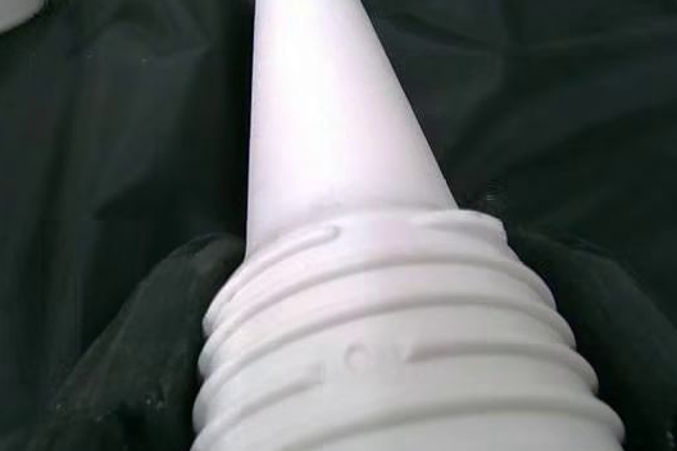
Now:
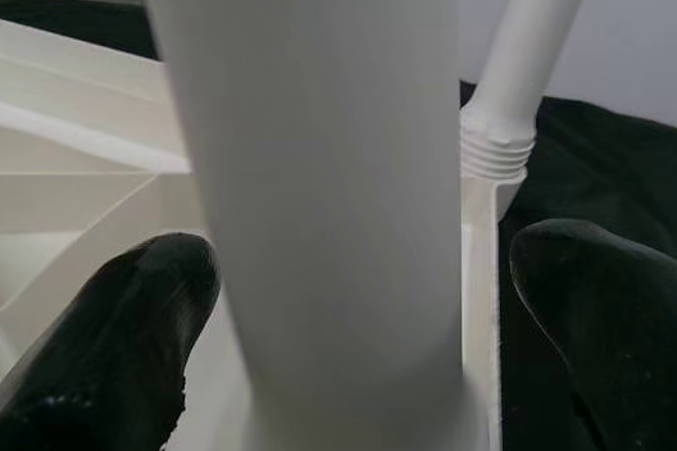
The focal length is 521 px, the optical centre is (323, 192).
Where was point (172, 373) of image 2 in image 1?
on the gripper
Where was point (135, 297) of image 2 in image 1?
on the gripper
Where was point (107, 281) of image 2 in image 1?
on the gripper
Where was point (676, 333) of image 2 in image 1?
on the gripper
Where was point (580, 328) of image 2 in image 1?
on the gripper
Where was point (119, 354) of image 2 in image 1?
on the gripper
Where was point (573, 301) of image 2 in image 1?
on the gripper
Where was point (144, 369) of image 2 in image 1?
on the gripper
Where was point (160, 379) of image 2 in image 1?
on the gripper
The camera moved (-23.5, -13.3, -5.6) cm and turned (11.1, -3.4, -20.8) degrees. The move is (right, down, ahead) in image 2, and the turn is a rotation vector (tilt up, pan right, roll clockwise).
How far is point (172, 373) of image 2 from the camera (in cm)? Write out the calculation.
Match in image 1: it moves with the camera, so can't triangulate
Depth ≈ 7.2 cm
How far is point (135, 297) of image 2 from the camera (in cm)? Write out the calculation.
Match in image 1: it moves with the camera, so can't triangulate
Depth ≈ 7.0 cm
